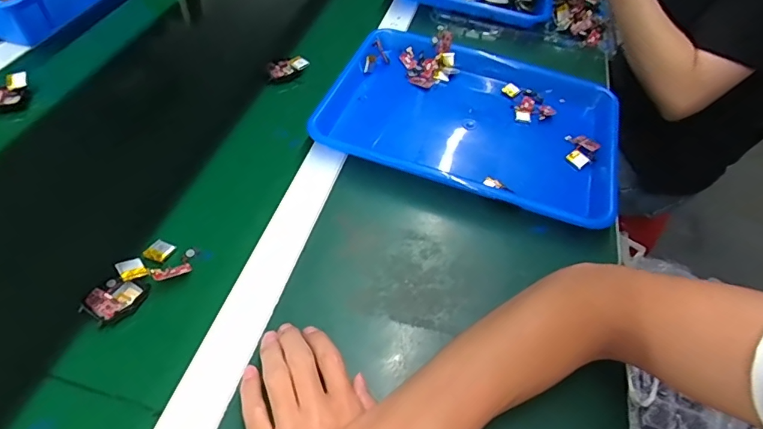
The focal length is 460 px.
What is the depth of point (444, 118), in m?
0.541
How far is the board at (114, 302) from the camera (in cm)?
38.4
